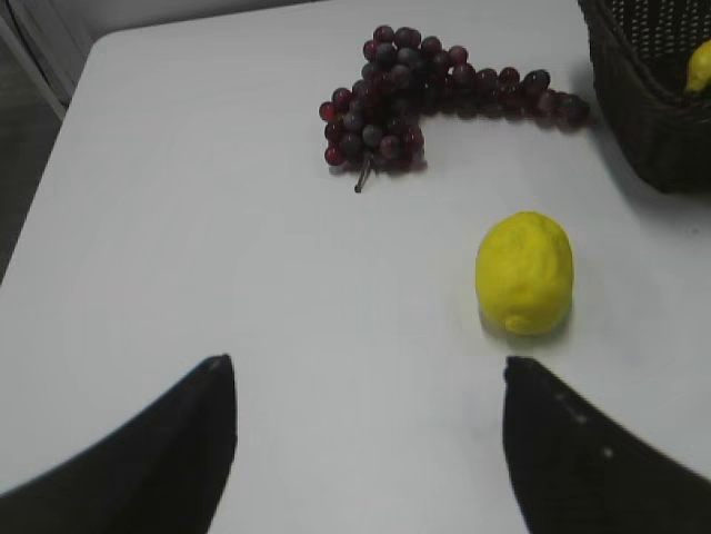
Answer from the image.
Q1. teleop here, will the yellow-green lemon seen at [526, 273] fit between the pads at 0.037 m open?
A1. Nope

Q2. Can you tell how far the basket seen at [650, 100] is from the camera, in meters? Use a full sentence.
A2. Measured from the camera, the basket seen at [650, 100] is 0.355 m away.

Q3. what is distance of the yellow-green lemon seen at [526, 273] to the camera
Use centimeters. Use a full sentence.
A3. The yellow-green lemon seen at [526, 273] has a depth from the camera of 33.1 cm.

